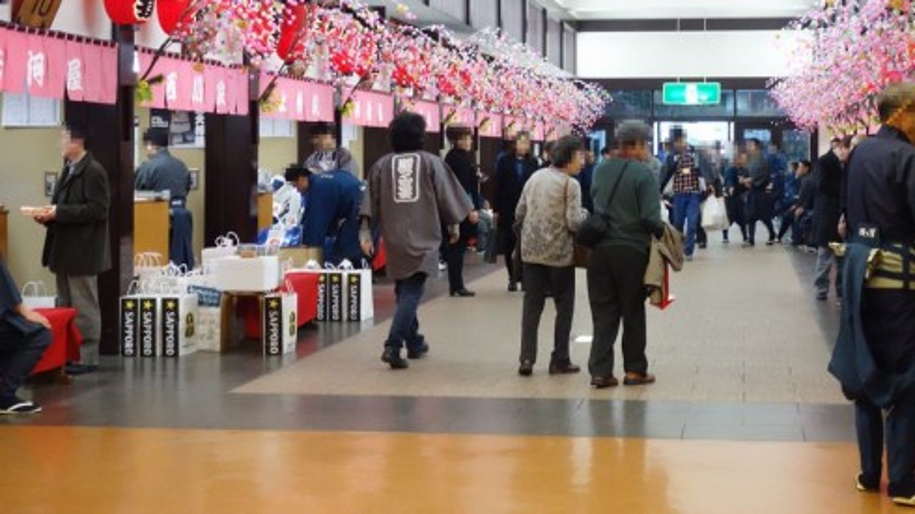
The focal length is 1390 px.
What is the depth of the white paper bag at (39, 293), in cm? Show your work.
Edge pixels: (22, 294), (56, 294)
Physical size ≈ 35.2 cm
Size in pixels = 56 - 22 = 34 px
Distance from the camera = focal length × physical size / size in pixels = 1390 × 35.2 / 34 = 1439.1 cm
